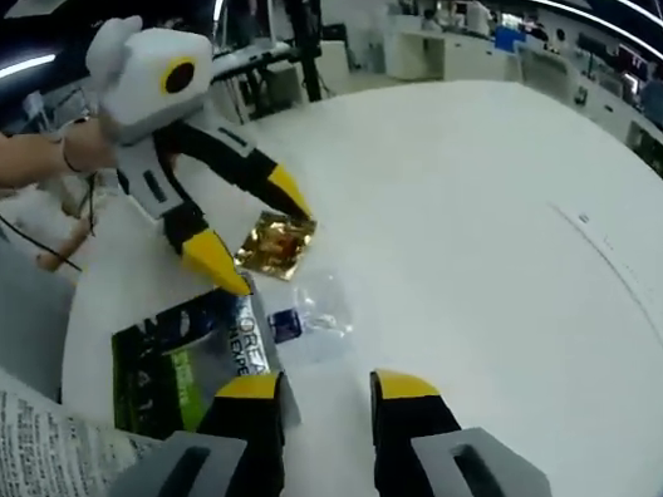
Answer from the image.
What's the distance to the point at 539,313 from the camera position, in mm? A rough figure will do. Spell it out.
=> One hundred forty-seven millimetres.
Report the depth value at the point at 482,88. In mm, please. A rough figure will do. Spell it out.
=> Five hundred nine millimetres.
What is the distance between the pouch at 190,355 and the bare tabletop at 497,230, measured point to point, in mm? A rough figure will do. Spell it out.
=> Two hundred seventy millimetres.
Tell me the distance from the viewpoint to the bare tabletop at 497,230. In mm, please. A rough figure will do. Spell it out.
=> Two hundred four millimetres.
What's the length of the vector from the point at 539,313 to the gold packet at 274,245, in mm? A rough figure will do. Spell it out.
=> Two hundred twenty-two millimetres.
